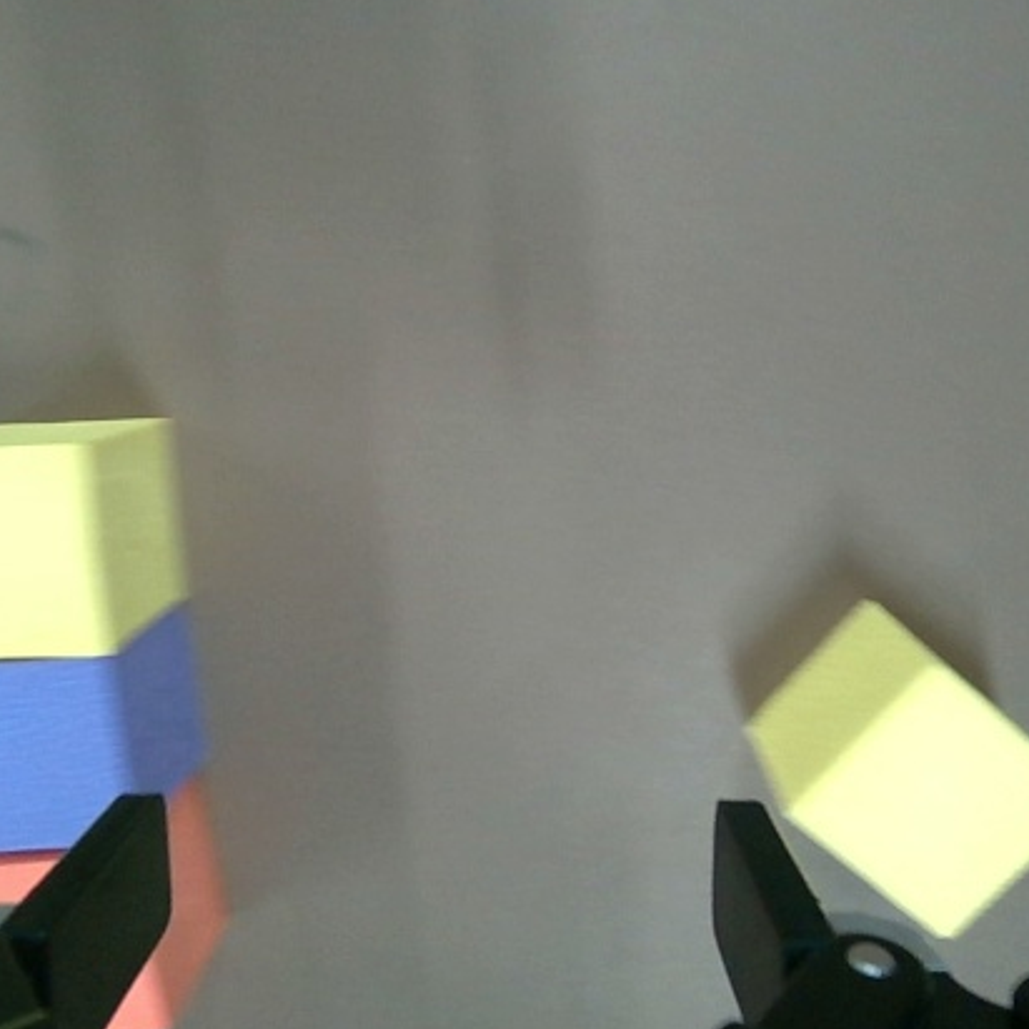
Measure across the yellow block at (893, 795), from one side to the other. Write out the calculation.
Actual span ≈ 6.0 cm
Edge pixels: (839, 858), (981, 696)
Apparent span = √((981 − 839)² + (858 − 696)²) = 215 px
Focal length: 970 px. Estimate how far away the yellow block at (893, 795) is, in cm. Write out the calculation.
Depth = focal length × actual span ÷ apparent span = 970 × 6.0 ÷ 215 = 27.1 cm
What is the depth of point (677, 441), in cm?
31.5
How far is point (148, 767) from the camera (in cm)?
29.8
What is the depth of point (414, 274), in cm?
30.9
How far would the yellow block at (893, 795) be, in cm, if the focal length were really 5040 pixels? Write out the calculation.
Depth = focal length × actual span ÷ apparent span = 5040 × 6.0 ÷ 215 = 140.7 cm
